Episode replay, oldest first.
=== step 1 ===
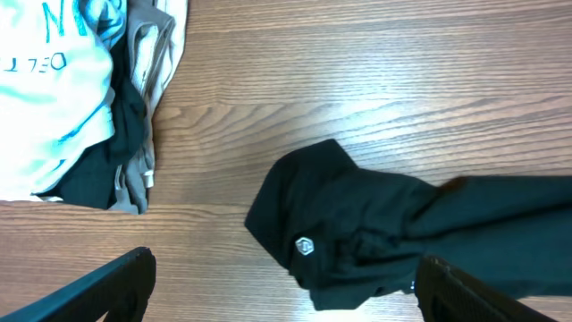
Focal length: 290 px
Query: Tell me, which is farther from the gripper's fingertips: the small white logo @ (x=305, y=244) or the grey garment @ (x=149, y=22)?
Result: The grey garment
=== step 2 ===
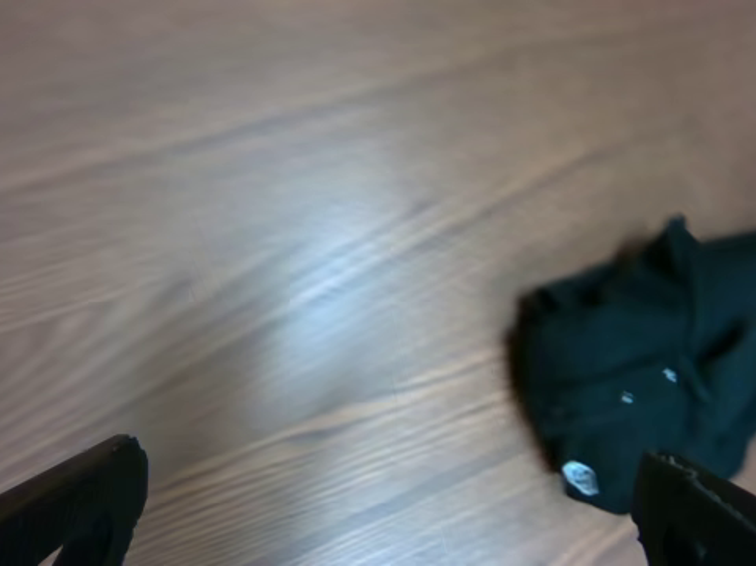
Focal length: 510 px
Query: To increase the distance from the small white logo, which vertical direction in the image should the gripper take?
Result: Up
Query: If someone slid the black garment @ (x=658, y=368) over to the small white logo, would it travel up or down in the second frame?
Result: Down
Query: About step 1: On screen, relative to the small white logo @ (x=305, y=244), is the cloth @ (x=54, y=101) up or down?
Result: Up
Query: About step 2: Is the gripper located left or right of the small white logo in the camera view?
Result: Left
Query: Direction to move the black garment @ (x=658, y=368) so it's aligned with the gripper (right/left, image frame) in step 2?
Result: Left
